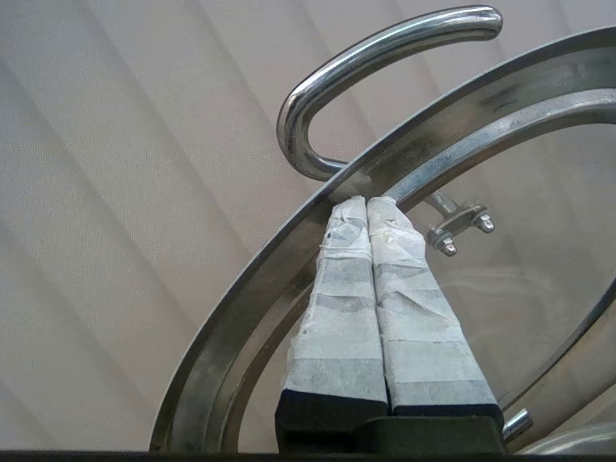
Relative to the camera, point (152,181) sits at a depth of 315 millimetres.
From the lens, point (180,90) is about 308 millimetres away.
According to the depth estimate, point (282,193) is 333 millimetres from the camera.
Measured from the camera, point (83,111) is 299 millimetres away.
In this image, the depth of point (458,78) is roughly 343 millimetres.
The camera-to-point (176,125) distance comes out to 311 millimetres.
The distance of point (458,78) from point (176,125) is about 230 millimetres.
